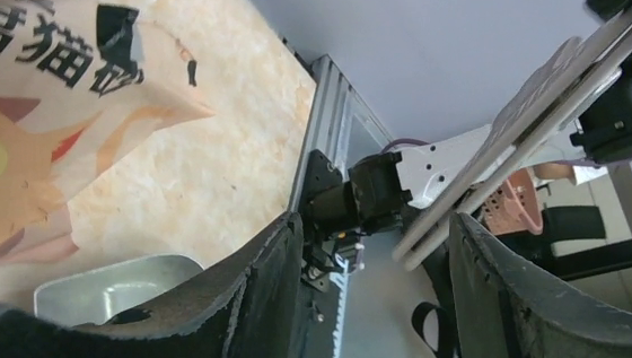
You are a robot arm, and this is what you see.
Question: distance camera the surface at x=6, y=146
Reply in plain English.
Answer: Looking through the camera, the surface at x=6, y=146 is about 23.7 cm away.

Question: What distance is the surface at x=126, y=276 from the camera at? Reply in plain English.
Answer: From the viewpoint of this photo, the surface at x=126, y=276 is 39.3 cm away.

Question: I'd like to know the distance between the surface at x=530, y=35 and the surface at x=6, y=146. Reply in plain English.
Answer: Measured point to point, the surface at x=530, y=35 and the surface at x=6, y=146 are 73.9 cm apart.

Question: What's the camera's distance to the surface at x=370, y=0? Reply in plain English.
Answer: From the lens, the surface at x=370, y=0 is about 74.9 cm away.

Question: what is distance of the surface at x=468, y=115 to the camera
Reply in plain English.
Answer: Measured from the camera, the surface at x=468, y=115 is 89.3 cm away.

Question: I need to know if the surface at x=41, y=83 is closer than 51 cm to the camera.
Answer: yes

